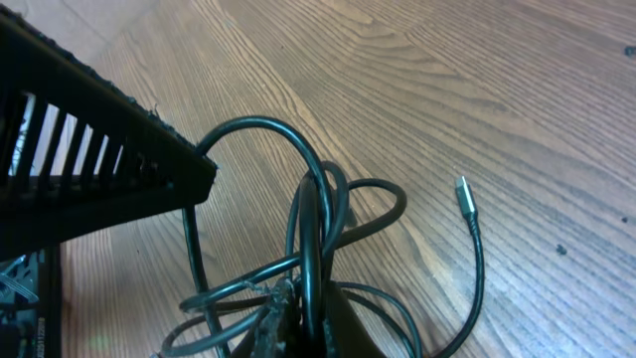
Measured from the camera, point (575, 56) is 25.2 cm away.
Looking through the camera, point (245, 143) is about 36.2 cm away.
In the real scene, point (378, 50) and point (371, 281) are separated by 23.7 cm, point to point.
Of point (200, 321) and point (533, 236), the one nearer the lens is point (533, 236).
